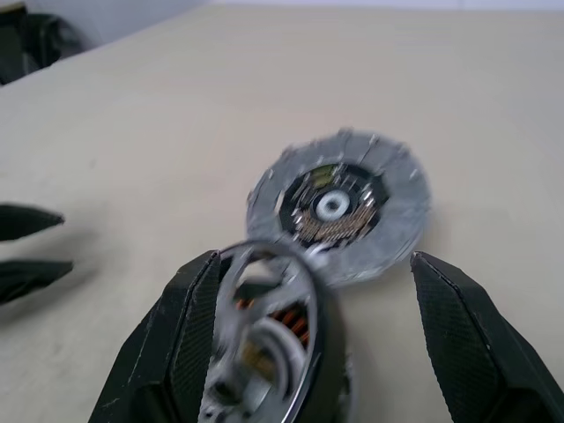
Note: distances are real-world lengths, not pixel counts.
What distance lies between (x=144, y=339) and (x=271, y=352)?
6.9 cm

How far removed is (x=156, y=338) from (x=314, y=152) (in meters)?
0.142

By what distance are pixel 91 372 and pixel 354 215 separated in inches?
6.14

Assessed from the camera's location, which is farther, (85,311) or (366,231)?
(85,311)

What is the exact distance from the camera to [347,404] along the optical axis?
12.9 centimetres

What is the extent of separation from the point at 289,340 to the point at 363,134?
4.33 inches

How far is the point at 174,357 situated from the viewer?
0.216 feet

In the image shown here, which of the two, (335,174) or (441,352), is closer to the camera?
(441,352)

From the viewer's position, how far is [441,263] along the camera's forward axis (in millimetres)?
95

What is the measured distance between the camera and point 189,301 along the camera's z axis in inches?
3.06

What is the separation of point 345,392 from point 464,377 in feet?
0.213

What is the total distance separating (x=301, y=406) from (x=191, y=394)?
0.035 meters

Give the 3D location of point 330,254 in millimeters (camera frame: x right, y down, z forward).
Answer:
(23, 20, 161)

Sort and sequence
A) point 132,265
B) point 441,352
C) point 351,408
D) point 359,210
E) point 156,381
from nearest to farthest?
point 156,381 → point 441,352 → point 351,408 → point 359,210 → point 132,265

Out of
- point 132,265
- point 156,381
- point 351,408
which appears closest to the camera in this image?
point 156,381

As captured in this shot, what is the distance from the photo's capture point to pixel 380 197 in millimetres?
168

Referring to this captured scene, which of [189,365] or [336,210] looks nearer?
[189,365]

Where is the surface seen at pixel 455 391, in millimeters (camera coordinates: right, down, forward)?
(38, 40, 76)

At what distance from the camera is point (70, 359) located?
0.610 ft

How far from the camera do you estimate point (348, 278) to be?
0.496ft

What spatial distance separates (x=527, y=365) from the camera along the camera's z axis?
0.065 meters

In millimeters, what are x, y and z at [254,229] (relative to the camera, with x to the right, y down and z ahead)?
(-14, 10, 180)

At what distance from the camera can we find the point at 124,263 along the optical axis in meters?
0.225
